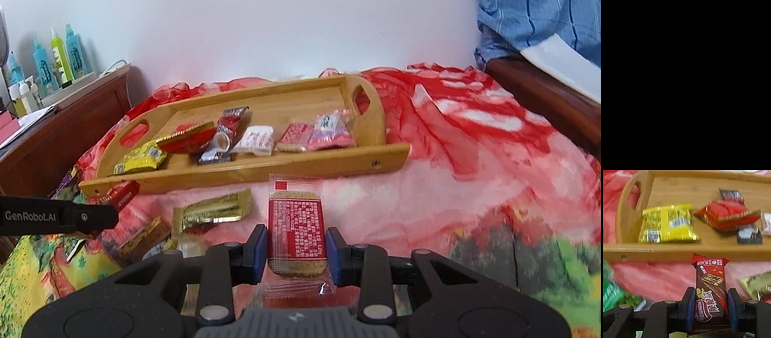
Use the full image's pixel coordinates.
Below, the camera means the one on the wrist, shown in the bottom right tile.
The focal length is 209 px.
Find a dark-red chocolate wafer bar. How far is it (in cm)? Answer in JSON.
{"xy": [710, 289], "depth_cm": 13.4}
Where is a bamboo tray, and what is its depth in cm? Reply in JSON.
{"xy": [728, 252], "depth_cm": 24.5}
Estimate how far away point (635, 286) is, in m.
0.222
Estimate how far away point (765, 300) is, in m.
0.225
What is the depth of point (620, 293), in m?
0.185
